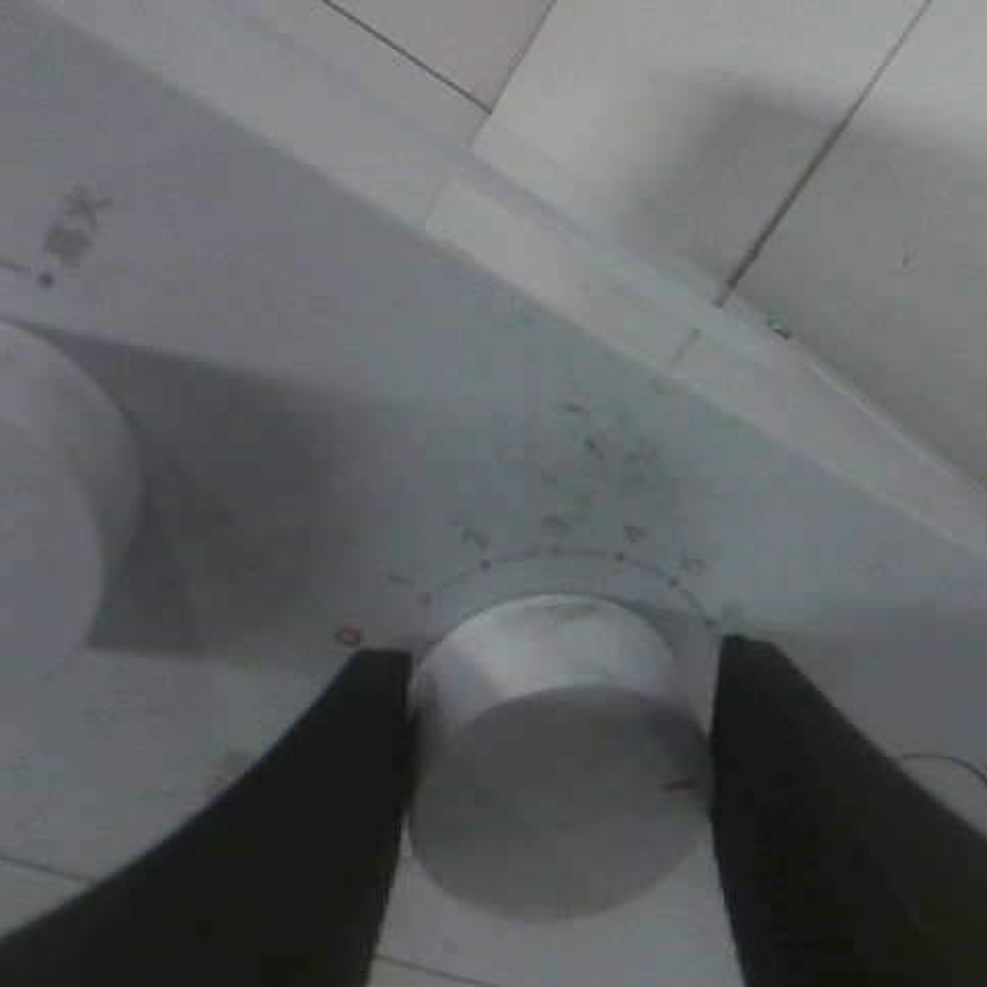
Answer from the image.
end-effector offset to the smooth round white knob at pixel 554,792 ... left 0.1 cm, down 0.3 cm and back 0.9 cm
